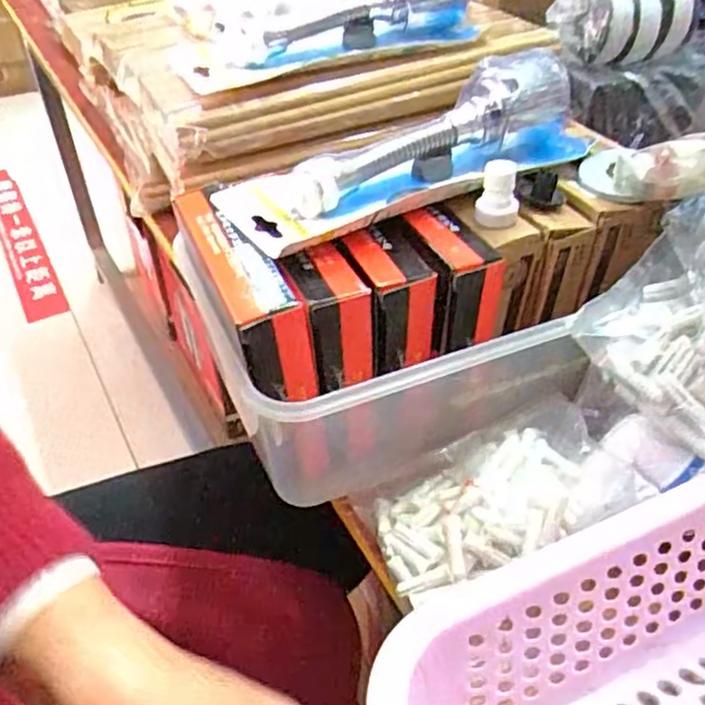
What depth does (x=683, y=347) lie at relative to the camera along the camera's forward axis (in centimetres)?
32.4

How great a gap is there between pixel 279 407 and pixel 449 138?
193 millimetres

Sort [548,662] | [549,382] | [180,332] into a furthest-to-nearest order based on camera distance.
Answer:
[180,332] > [549,382] > [548,662]

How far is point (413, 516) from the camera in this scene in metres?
0.340

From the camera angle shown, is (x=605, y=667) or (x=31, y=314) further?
(x=31, y=314)

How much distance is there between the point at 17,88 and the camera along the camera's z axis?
6.629 ft

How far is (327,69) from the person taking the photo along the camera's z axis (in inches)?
18.19

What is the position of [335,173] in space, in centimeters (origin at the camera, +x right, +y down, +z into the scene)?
(-0.9, -9.2, 36.6)

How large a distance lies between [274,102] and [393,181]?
104 millimetres

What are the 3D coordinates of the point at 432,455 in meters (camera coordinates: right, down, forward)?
(0.043, 0.055, 0.374)

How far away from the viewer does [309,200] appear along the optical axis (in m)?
0.370

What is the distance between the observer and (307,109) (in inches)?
17.93

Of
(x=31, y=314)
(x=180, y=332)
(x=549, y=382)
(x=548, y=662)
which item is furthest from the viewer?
(x=31, y=314)

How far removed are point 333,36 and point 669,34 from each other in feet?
0.849

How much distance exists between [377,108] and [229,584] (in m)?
0.321

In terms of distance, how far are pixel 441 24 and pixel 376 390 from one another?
32.1cm

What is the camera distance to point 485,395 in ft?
1.195

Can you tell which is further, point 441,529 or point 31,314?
point 31,314

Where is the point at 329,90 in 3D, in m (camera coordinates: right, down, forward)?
(-0.016, -0.169, 0.460)

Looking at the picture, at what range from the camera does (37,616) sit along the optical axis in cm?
23.8

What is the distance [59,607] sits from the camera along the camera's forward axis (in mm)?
242

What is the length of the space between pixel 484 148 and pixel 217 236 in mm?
165

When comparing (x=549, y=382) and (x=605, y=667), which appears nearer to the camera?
(x=605, y=667)
